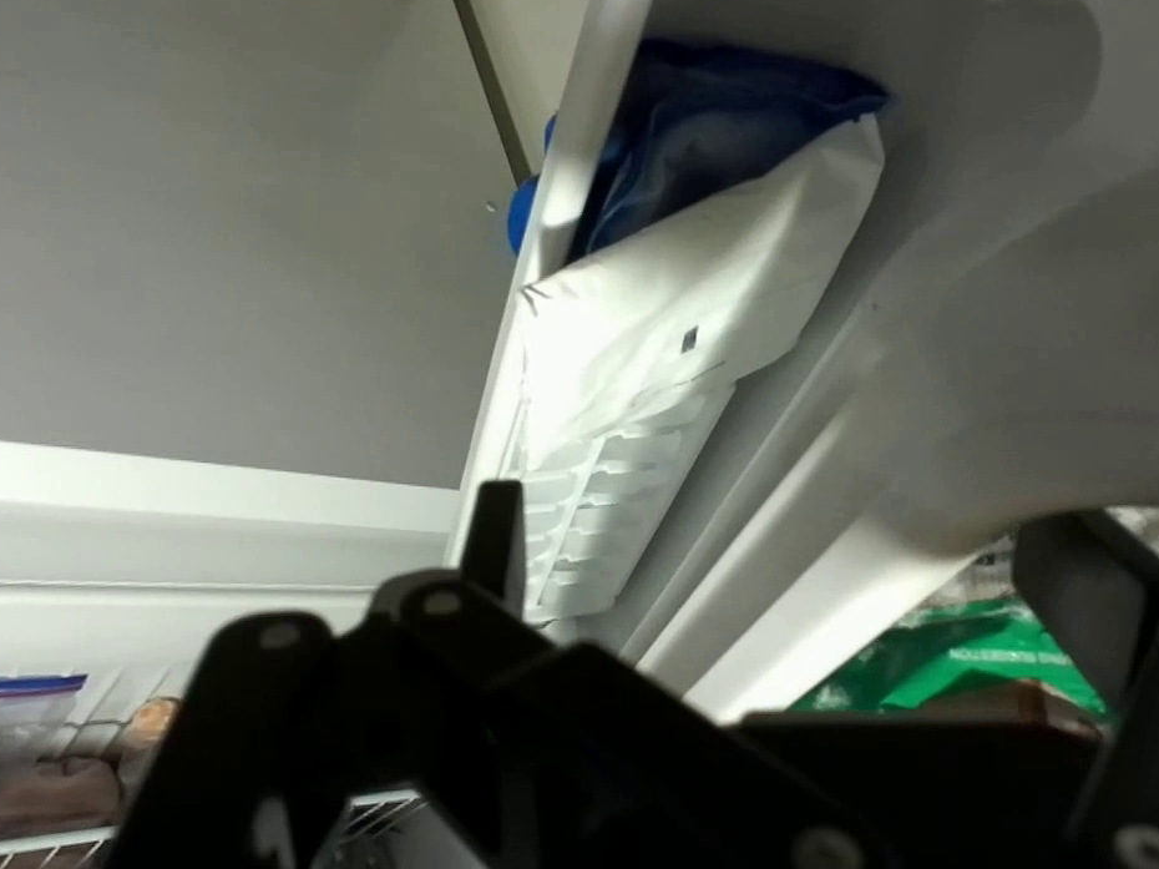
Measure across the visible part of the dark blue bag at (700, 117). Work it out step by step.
Physical size: about 5.7 cm
Edge pixels: (665, 39), (732, 186)
Size in pixels = sqrt((732 - 665)^2 + (186 - 39)^2) = 162 px
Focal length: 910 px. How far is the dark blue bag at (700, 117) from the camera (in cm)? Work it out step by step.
Depth = focal length * physical size / size in pixels = 910 * 5.7 / 162 = 32.0 cm
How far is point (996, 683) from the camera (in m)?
0.19
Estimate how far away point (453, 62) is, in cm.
115.7
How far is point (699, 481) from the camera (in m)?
0.54
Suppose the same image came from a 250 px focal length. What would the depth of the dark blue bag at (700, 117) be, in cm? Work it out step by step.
Depth = focal length * physical size / size in pixels = 250 * 5.7 / 162 = 8.8 cm
